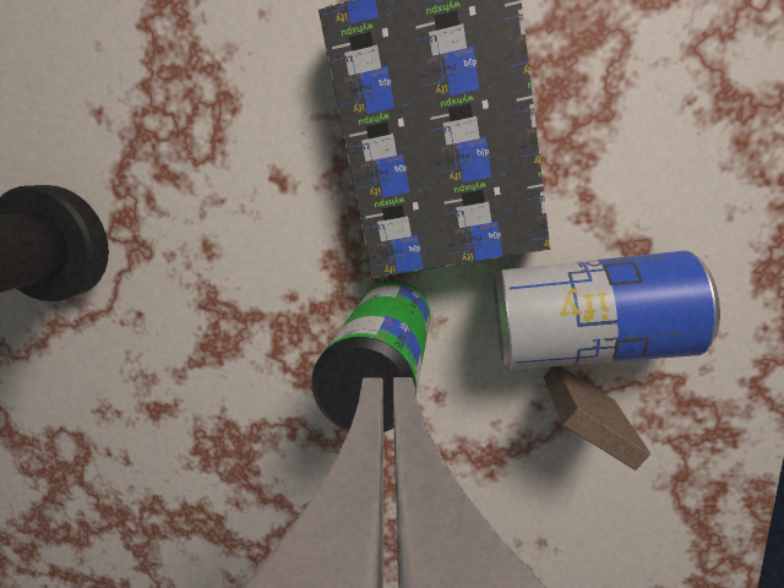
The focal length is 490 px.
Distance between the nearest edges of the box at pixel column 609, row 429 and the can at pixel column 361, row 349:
9.3 cm
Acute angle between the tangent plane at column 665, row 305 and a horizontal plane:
17 degrees
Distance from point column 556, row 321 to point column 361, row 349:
12.4 cm
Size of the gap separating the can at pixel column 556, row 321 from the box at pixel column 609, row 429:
1.4 cm
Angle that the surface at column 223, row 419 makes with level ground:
0 degrees
